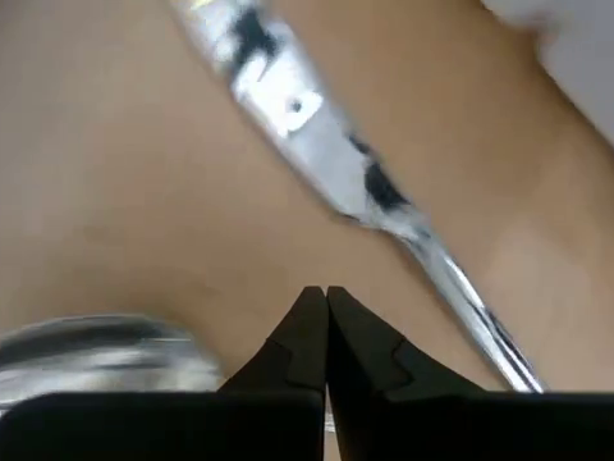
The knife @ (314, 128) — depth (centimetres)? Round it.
12 cm

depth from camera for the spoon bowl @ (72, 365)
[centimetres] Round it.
10 cm

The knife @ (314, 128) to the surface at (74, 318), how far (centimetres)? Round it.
8 cm

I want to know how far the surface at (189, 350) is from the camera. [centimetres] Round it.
11 cm

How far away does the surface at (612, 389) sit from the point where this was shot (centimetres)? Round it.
18 cm

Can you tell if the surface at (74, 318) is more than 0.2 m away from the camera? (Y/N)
N

